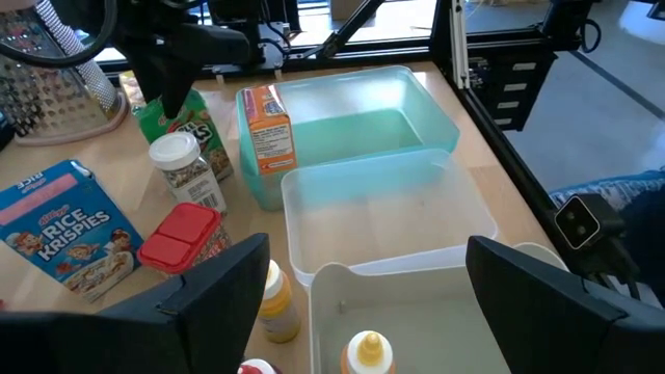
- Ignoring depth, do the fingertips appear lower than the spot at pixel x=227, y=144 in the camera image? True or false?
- True.
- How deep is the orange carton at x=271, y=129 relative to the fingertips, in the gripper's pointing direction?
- Around 9.2 in forward.
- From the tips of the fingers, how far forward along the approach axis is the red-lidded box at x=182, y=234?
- Something like 6.3 in.
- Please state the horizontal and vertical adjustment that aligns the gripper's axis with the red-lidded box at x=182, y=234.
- Shift 5.6 in left and 3.1 in down.
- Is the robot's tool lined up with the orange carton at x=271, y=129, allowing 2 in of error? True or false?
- false
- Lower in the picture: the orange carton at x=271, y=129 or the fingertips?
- The fingertips are lower in the picture.
